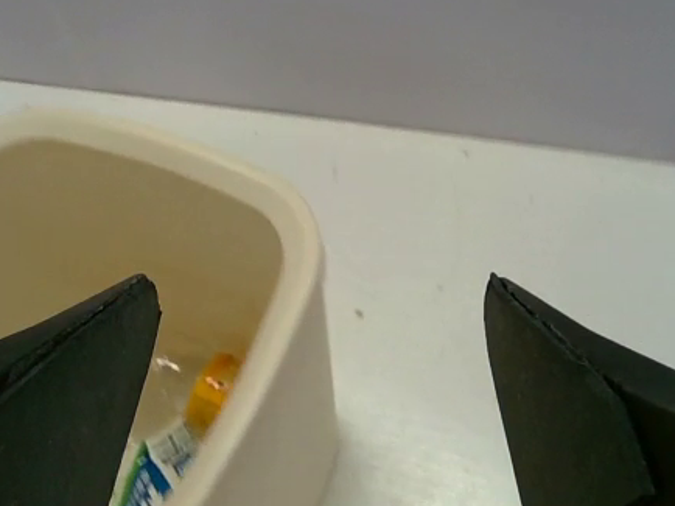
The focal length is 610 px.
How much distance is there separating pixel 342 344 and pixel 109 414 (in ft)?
1.283

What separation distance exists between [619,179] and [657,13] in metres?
0.165

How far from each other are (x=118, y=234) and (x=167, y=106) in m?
0.377

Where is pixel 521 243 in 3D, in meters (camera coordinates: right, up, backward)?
(0.166, 0.009, -0.545)

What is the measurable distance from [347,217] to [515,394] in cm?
45.7

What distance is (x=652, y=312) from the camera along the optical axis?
19.63 inches

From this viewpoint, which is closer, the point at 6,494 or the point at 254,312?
the point at 6,494

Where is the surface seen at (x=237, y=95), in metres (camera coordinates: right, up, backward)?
(-0.108, 0.169, -0.649)

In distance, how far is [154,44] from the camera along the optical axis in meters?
0.616

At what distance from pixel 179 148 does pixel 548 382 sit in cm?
21.9

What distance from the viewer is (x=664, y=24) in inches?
18.21

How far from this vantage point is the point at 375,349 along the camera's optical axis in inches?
19.77

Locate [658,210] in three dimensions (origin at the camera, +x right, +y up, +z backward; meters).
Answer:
(0.295, 0.039, -0.551)

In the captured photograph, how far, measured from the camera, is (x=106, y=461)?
12.1 cm

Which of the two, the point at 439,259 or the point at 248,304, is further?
the point at 439,259

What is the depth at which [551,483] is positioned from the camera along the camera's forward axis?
102mm

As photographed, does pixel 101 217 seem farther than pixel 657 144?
No

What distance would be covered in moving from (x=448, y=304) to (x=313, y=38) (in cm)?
27.4

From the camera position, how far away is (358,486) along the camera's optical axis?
44.6cm

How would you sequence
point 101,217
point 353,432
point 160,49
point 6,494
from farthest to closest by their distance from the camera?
1. point 160,49
2. point 353,432
3. point 101,217
4. point 6,494

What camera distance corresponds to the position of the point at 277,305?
0.234 m

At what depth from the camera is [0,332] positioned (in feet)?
1.129

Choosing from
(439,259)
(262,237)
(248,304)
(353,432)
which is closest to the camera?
(262,237)
